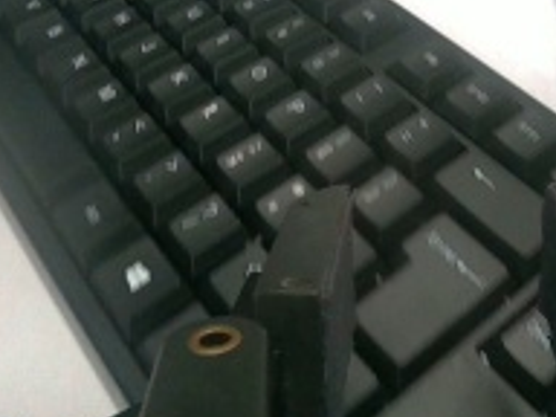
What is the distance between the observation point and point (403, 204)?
14.9 centimetres

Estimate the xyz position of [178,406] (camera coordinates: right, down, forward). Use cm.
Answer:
(-0.9, 1.9, 6.4)

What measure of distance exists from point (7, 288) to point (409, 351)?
0.112m

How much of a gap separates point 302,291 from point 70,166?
4.71 inches

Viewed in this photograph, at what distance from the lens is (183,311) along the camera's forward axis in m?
0.146

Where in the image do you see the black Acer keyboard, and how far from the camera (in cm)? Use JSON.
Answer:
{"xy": [218, 131], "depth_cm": 17.4}

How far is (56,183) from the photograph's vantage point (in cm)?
17.6

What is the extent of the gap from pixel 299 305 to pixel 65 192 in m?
0.115

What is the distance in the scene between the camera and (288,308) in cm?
7.6

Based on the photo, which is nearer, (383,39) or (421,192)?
(421,192)

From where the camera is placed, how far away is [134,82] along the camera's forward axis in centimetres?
19.6

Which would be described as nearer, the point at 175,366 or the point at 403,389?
the point at 175,366

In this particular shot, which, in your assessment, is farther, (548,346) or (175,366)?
(548,346)

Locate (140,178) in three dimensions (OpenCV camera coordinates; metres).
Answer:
(-0.034, -0.008, 0.170)

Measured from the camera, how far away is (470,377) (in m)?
0.126

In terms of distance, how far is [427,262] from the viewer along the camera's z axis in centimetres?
13.9

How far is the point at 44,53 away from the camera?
0.209m

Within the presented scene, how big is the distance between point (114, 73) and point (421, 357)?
0.133 meters
